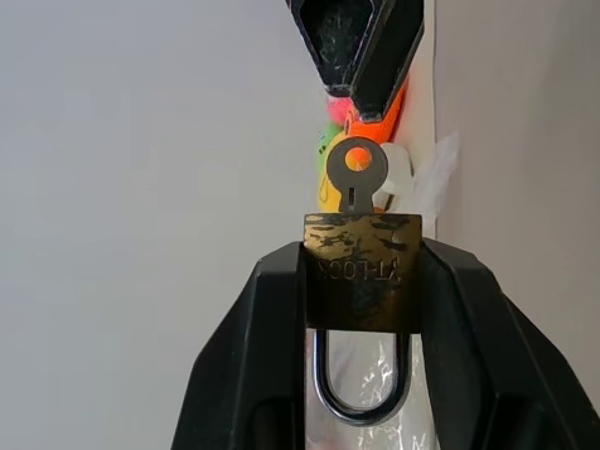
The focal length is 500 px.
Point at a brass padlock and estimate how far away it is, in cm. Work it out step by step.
Location: (362, 250)
Edges: (359, 329), (366, 139)
Size in pixels = √((366 - 359)² + (329 - 139)²) = 190 px
True size ≈ 3.7 cm
Distance from the camera = focal length × true size / size in pixels = 500 × 3.7 / 190 = 9.7 cm
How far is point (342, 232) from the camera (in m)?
0.095
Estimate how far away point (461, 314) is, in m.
0.070
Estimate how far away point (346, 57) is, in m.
0.098
